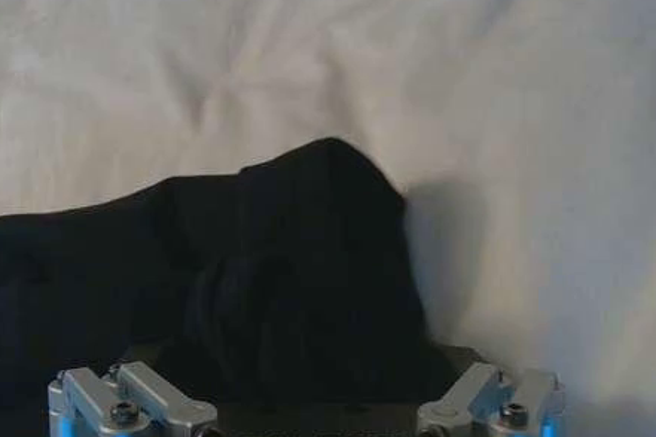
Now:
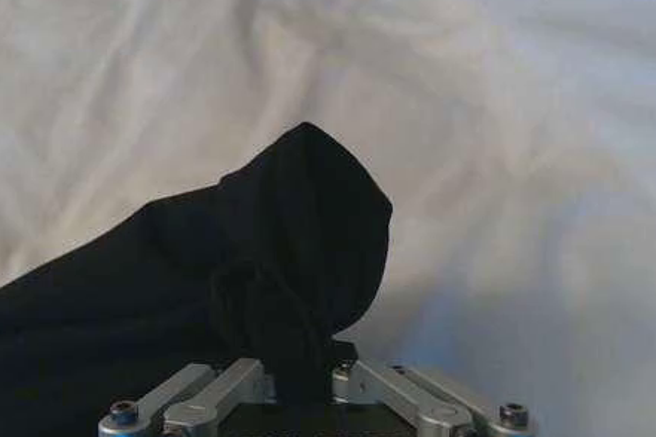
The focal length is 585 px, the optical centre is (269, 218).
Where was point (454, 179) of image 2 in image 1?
out of view
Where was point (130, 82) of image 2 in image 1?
out of view
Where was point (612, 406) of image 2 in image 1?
out of view
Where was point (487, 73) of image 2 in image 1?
out of view
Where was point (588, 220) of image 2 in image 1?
out of view
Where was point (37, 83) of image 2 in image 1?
out of view
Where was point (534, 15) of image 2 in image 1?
out of view
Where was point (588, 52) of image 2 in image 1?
out of view
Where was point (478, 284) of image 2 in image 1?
out of view
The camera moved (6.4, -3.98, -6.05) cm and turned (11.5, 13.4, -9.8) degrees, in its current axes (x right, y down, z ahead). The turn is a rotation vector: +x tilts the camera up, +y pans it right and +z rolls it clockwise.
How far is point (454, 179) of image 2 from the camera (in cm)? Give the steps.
In image 1: out of view, so can't triangulate
Estimated depth ~ 36.2 cm
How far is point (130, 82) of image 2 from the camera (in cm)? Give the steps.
In image 1: out of view, so can't triangulate
Estimated depth ~ 52.0 cm
